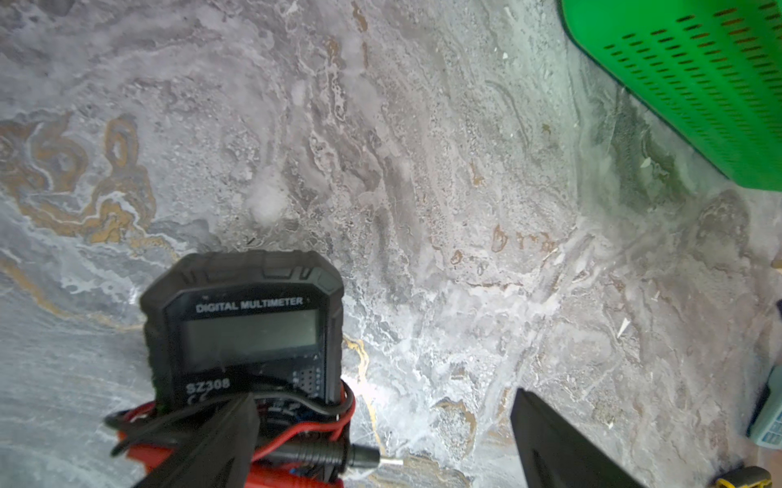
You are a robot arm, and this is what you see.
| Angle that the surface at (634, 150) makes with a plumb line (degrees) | 90 |
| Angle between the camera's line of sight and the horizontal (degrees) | 67 |
